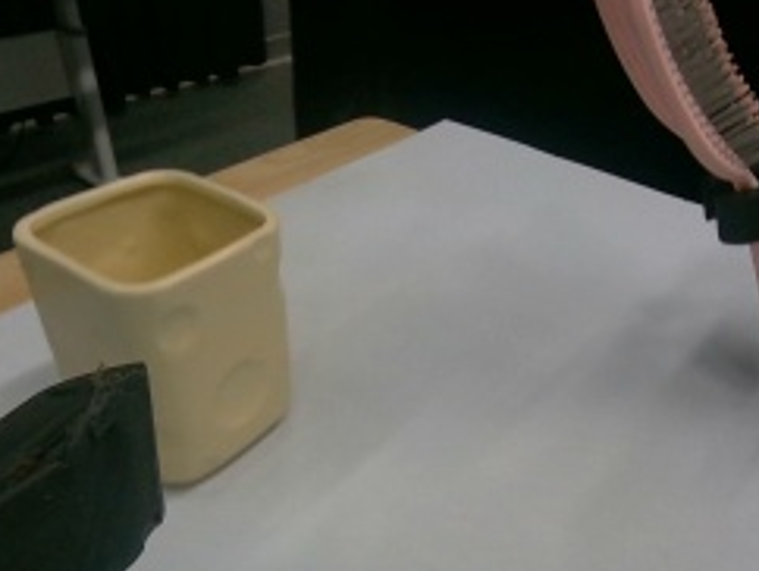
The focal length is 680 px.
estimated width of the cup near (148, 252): 10 cm
